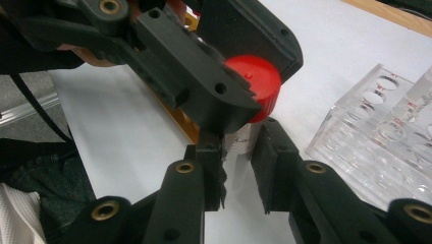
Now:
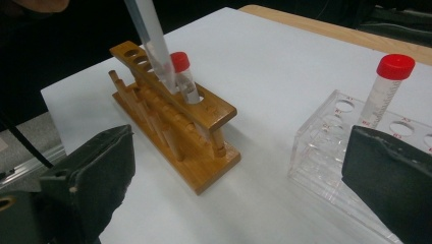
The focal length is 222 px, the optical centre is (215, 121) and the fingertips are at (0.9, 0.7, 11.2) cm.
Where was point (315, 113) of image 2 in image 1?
[356, 86]
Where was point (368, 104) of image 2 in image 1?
[419, 85]
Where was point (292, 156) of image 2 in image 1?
[320, 130]
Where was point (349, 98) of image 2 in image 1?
[394, 75]
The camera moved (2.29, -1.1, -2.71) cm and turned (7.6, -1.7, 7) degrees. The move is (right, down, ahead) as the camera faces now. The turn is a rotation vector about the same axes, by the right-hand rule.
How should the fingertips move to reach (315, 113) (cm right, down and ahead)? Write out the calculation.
In image 1: (356, 86)
Lens distortion: small
With the camera's turn undone = (356, 86) rotated by (-7.6, 1.7, -7) degrees = (359, 98)
Disparity in x = 359 - 315 = 44 px
Pixels from centre = 359 - 215 = 144 px
Depth = (focal length × move right - pixels from centre × move ahead) / disparity = (222 × 2.29 - 144 × (-2.71)) / 44 = (508.38 - (-390.24)) / 44 = 898.62 / 44 = 20.4 cm
Right of the camera = (x - centre x) × depth / focal length = (315 - 215) × 20.4 / 222 = 9.2 cm
Down from the camera = (y - centre y) × depth / focal length = (113 - 121) × 20.4 / 222 = -0.7 cm
Offset = (right, down, depth) - fingertips = (9.2, -0.7, 20.4) - (0.9, 0.7, 11.2) = (8.3, -1.4, 9.2) cm
Between the fingers? no
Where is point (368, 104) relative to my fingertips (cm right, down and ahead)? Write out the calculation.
In image 1: (419, 85)
Lens distortion: small
With the camera's turn undone = (419, 85) rotated by (-7.6, 1.7, -7) degrees = (423, 89)
Disparity in x = 423 - 368 = 55 px
Pixels from centre = 423 - 215 = 208 px
Depth = (focal length × move right - pixels from centre × move ahead) / disparity = (222 × 2.29 - 208 × (-2.71)) / 55 = (508.38 - (-563.68)) / 55 = 1072.06 / 55 = 19.5 cm
Right of the camera ≈ 13.6 cm
Down from the camera ≈ -1.6 cm
Offset = (right, down, depth) - fingertips = (13.6, -1.6, 19.5) - (0.9, 0.7, 11.2) = (12.7, -2.3, 8.3) cm
Between the fingers? no
